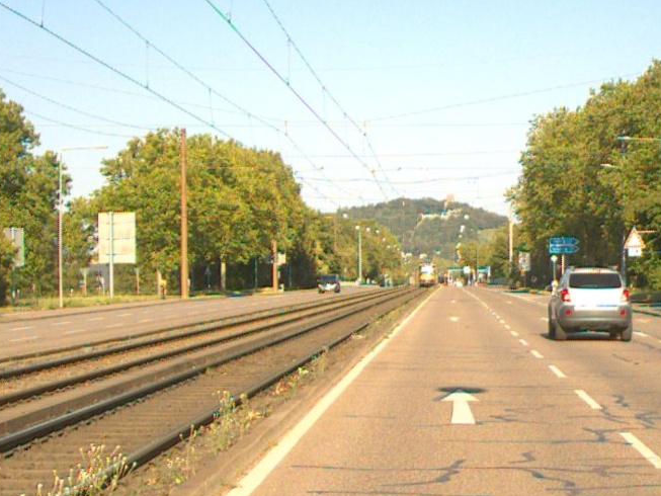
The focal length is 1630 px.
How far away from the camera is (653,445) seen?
14.3 m

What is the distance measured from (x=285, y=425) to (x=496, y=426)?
6.94ft

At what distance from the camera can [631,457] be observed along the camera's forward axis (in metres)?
13.5

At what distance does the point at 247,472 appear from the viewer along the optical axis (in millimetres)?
12529

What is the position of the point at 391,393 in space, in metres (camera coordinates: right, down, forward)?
(0.77, 1.75, 20.65)

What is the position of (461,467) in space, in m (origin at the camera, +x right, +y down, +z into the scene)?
(1.04, 1.67, 13.00)

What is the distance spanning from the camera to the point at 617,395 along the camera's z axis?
789 inches

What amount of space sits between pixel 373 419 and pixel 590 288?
842 inches

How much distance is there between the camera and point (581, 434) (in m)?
15.3

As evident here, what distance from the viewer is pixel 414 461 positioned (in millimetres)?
13315

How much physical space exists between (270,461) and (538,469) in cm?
218

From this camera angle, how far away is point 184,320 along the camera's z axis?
5031cm

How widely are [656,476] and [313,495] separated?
9.21ft

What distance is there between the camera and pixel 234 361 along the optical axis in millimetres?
30340

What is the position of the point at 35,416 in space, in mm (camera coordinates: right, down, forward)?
(-3302, 1811, 18838)

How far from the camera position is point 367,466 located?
1286 cm
